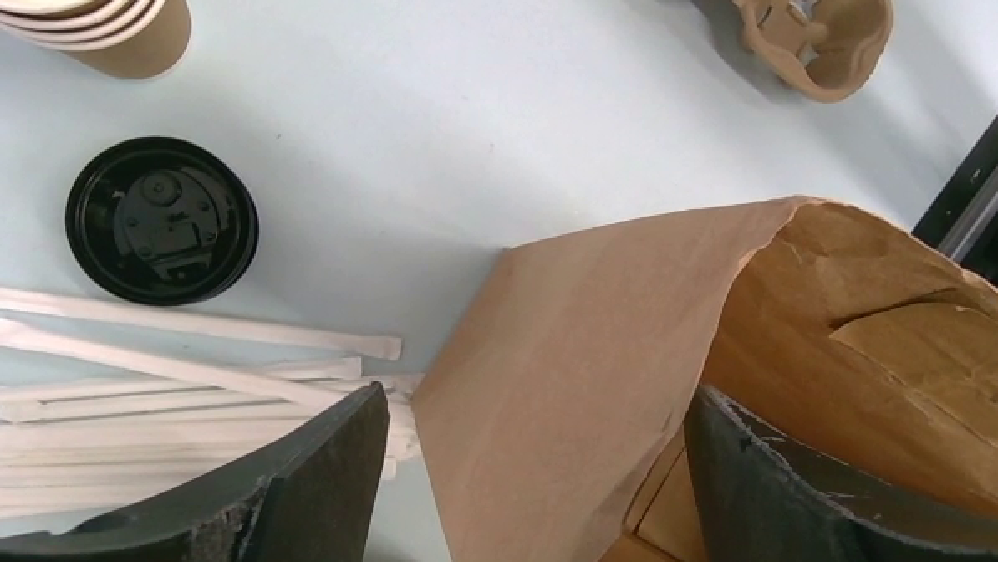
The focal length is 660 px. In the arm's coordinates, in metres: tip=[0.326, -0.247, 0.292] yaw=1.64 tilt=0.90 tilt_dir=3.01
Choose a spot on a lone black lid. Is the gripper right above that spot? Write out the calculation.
Lone black lid: pixel (161, 221)
Spot straight below the gripper: (434, 348)
Error right in the picture ≈ -0.153 m
Error up in the picture ≈ 0.074 m
Picture right, in the arm's axes = (cos(yaw), sin(yaw)) = (cos(1.64), sin(1.64)) = (-0.069, 0.998)
Picture up, in the arm's axes = (-sin(yaw), cos(yaw)) = (-0.998, -0.069)
Move = error right × picture right + error up × picture up = -0.153 × (-0.069, 0.998) + 0.074 × (-0.998, -0.069) = (-0.063, -0.158) m
New position = tip + move = (0.326, -0.247) + (-0.063, -0.158) = (0.263, -0.405) m
Distance to move = √((-0.063)² + (-0.158)²) = 0.170 m
Lined up (within 0.02 m)? 0.170 ≥ 0.02, so no
